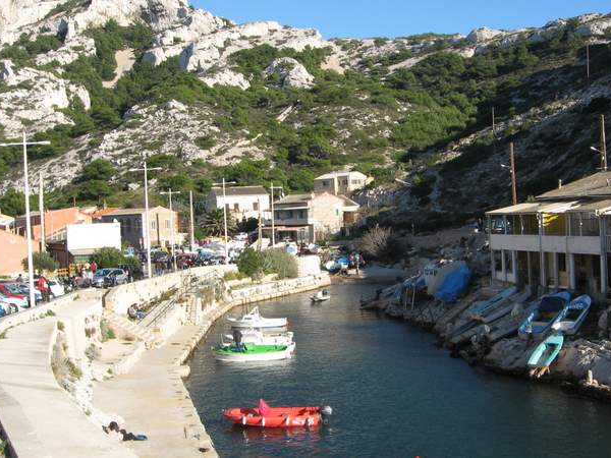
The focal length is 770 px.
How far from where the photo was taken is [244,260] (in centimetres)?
7100

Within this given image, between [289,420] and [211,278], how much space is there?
118ft

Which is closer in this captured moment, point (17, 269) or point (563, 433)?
point (563, 433)

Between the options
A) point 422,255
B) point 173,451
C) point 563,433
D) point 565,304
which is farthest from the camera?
point 422,255

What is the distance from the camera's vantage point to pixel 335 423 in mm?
26319

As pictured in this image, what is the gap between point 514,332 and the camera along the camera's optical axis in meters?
35.2

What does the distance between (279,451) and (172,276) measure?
106 ft

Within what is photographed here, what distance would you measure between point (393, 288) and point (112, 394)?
34166 mm

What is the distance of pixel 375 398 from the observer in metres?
29.8

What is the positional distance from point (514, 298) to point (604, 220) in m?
7.56

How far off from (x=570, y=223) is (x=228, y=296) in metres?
32.1

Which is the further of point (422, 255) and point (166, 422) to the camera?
point (422, 255)

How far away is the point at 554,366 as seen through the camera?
1194 inches

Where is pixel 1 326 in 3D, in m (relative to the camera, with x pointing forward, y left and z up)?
(26.38, 10.32, -3.30)

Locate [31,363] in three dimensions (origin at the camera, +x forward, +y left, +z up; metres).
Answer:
(21.05, 7.44, -3.66)

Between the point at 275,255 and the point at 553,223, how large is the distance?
129 ft

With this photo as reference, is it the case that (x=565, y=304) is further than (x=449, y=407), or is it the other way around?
(x=565, y=304)

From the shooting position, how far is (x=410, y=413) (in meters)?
27.4

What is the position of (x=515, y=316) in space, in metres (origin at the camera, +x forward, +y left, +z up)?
(36.46, -9.94, -4.11)

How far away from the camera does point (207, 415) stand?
2741 centimetres

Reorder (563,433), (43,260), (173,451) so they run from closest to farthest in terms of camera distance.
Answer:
(173,451), (563,433), (43,260)

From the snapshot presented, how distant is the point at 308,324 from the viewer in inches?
1954

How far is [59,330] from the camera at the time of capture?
28519 mm
